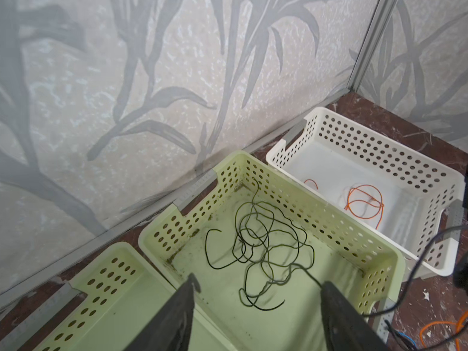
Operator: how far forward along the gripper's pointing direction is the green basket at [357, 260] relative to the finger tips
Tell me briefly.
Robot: 7 inches along the approach axis.
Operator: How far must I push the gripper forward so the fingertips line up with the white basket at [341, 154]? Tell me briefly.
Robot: Around 15 inches forward.
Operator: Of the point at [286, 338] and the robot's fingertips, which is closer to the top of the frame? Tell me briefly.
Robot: The robot's fingertips are closer to the top edge than the point at [286, 338].
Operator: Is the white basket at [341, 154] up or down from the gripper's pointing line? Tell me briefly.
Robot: Shift down.
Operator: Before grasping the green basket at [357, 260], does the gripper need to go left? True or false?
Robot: False.
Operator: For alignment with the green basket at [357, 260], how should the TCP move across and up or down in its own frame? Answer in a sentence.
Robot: It's 6 inches to the right and 7 inches down in the gripper's frame.
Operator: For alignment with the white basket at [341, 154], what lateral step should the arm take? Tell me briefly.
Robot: I'd say 8 inches to the right.
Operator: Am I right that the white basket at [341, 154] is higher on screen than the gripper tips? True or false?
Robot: True.
